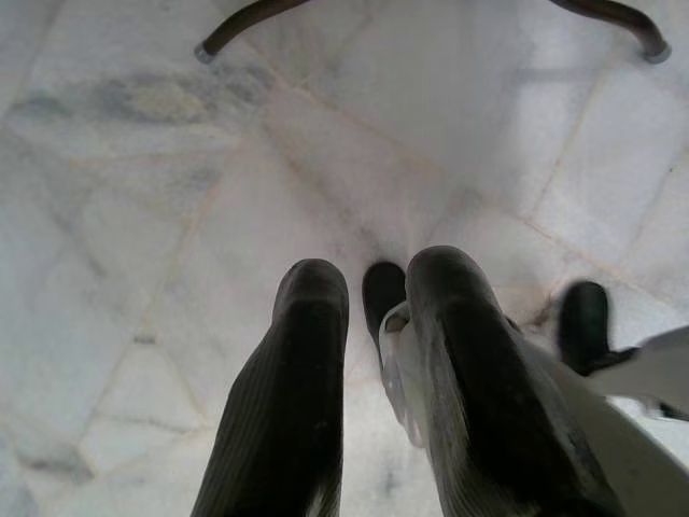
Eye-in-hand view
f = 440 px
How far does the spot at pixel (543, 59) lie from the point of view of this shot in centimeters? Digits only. 64.0
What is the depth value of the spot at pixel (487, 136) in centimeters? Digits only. 64.2
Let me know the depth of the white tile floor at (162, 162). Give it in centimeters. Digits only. 65.5
